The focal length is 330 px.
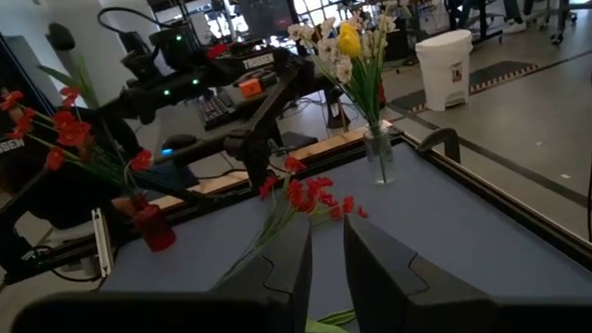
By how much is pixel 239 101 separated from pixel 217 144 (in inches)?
6.95

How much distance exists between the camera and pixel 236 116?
3.758 ft

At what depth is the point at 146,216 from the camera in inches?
26.49

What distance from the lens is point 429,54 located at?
9.292ft

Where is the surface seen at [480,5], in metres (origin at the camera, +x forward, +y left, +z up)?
(4.174, -2.376, 2.081)

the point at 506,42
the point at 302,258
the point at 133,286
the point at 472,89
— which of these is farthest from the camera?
the point at 506,42

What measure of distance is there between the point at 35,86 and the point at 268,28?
2.694ft

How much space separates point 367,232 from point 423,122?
10.185 ft

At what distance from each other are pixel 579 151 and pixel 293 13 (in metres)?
2.025

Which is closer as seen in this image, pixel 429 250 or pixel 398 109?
pixel 429 250

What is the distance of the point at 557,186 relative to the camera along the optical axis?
5.791 ft

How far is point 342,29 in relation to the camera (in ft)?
1.713

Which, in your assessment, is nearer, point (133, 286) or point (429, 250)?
point (429, 250)

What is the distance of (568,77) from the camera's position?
2908 millimetres

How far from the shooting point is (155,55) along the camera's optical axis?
1.962 feet

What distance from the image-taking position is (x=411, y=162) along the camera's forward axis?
730 mm

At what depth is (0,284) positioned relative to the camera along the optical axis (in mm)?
2395

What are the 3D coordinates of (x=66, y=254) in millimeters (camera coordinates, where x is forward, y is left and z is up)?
(784, 560, -215)

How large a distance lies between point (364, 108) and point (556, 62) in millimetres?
3797

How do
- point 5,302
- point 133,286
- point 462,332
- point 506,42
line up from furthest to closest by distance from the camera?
point 506,42, point 5,302, point 133,286, point 462,332

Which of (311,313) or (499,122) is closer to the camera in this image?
(311,313)

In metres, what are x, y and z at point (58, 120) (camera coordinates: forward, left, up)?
(0.541, 0.397, 0.077)

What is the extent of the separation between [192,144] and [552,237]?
97.0cm
